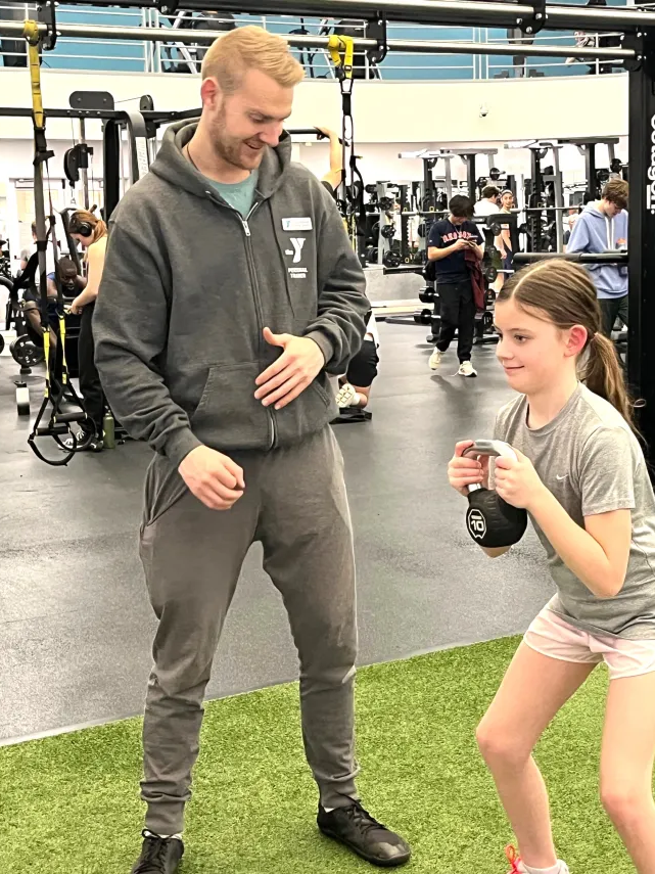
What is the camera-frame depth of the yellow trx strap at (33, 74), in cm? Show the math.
Edges: (31, 20), (38, 129)
Actual size across the line of sight: about 36.4 cm
Size in the image = sqrt((38 - 31)^2 + (129 - 20)^2) = 109 px
Focal length: about 1280 px
Distance = focal length * actual size / size in the image = 1280 * 36.4 / 109 = 427.4 cm
